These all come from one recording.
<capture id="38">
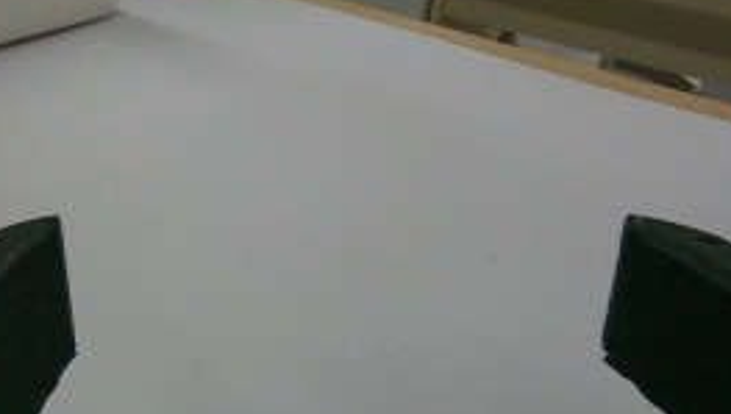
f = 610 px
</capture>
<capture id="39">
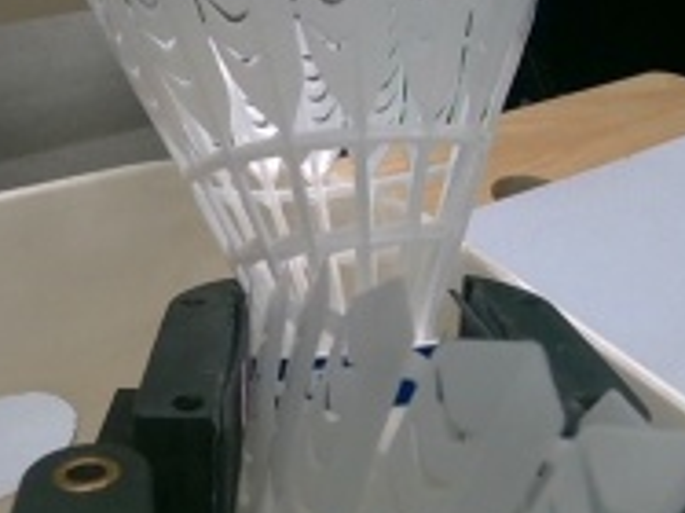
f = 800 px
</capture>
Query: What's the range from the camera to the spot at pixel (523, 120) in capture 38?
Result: around 36.0 centimeters
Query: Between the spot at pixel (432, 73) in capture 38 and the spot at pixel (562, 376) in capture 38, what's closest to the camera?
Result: the spot at pixel (562, 376) in capture 38
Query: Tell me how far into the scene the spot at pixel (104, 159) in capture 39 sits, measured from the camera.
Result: around 152.9 centimeters
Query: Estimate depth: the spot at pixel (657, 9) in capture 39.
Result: around 141.6 centimeters
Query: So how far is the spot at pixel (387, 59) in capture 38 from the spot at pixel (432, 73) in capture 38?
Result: around 3.4 centimeters
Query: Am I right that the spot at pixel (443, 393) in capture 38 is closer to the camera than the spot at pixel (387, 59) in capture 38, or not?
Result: yes
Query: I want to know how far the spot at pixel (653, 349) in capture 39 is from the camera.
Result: around 34.2 centimeters
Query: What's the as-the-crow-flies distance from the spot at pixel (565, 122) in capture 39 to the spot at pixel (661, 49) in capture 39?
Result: around 101.2 centimeters
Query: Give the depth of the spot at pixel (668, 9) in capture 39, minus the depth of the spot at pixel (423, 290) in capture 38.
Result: 117.4 centimeters
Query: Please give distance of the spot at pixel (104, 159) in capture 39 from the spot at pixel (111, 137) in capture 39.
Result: around 8.7 centimeters
